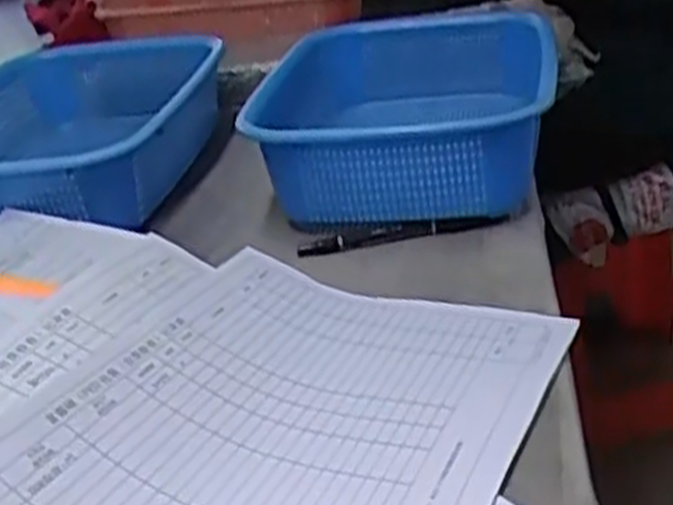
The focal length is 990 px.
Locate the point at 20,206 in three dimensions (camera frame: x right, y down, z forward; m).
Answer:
(-0.206, -0.030, 0.666)

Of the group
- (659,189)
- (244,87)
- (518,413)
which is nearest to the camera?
(518,413)

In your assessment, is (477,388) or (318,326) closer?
(477,388)

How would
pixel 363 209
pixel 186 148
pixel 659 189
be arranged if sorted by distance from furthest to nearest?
pixel 659 189 > pixel 186 148 > pixel 363 209

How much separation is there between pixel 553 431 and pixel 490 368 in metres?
0.054

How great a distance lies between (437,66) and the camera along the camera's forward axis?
31.46 inches

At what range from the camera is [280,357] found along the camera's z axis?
20.51 inches

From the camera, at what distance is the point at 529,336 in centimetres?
51.9

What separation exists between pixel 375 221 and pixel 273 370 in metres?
0.153

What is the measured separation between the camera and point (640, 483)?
1.393m

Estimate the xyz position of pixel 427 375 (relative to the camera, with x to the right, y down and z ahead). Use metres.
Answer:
(0.045, 0.062, 0.494)

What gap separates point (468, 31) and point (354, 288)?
297 millimetres

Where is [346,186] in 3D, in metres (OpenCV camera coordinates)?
(0.006, -0.041, 0.616)

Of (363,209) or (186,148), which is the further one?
(186,148)

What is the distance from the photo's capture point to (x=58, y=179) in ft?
2.118

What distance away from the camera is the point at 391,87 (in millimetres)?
822

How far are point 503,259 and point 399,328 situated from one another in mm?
87

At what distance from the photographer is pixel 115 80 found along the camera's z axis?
2.829ft

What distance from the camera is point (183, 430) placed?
465 mm

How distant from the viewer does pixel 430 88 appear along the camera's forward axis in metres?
0.816

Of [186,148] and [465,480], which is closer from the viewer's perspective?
[465,480]

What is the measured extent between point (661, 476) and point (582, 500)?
107.0 centimetres

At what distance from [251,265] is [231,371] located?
0.091 meters
